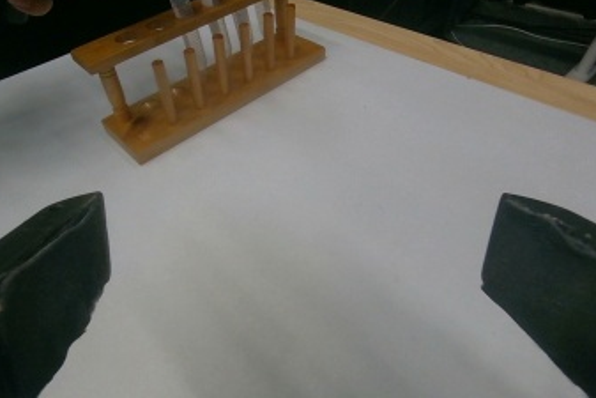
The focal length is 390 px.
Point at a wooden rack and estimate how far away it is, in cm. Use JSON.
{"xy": [151, 124], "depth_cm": 34.6}
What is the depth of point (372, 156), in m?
0.32
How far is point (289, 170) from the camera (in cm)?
31.5
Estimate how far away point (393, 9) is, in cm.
143.7
